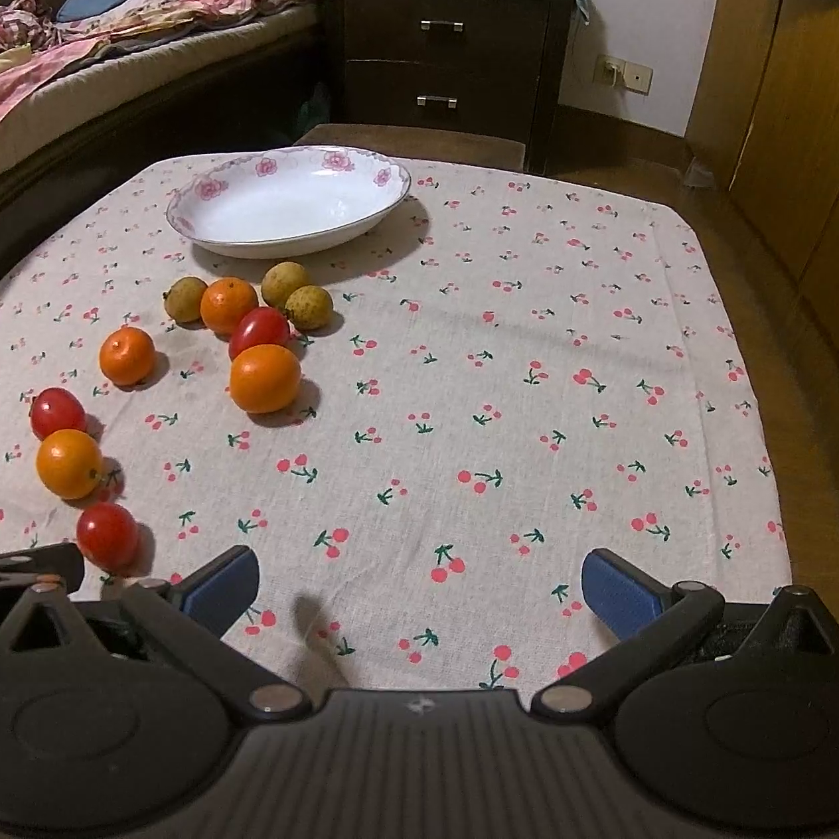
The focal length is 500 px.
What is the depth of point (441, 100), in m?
0.96
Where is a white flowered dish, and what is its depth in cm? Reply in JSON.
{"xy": [291, 202], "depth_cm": 36.6}
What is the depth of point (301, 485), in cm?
21.2
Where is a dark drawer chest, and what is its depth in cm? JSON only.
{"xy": [439, 52], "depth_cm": 86.3}
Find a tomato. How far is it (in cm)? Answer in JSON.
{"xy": [56, 409], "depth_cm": 19.9}
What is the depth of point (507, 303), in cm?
29.5
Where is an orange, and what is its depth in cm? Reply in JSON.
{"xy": [266, 373], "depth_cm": 21.6}
